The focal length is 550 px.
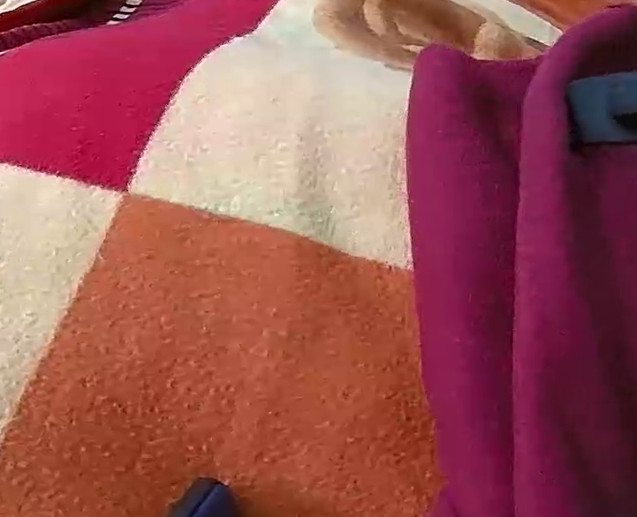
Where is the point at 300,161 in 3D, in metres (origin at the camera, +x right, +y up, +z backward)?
(-0.006, 0.028, -0.158)

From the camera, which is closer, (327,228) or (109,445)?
(109,445)

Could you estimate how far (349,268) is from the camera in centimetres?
14.4

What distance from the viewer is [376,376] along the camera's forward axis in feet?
0.422

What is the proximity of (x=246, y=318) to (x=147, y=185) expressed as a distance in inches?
2.13

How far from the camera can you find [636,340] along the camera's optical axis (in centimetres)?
10.9

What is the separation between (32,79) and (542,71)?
7.43 inches

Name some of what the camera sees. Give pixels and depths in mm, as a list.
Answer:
- checked blanket [100, 285]: 137 mm

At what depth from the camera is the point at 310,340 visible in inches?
5.21

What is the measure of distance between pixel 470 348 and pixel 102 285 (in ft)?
0.311

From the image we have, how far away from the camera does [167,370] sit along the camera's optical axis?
0.124m

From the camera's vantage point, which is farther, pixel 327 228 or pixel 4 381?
pixel 327 228

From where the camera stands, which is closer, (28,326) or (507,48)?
(28,326)

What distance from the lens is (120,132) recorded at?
16.7cm

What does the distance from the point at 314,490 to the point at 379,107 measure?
11.6 cm

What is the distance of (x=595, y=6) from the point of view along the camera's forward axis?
0.345 meters

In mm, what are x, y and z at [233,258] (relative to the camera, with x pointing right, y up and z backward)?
(-23, 0, -143)

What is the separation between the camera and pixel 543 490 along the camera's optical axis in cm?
8.9
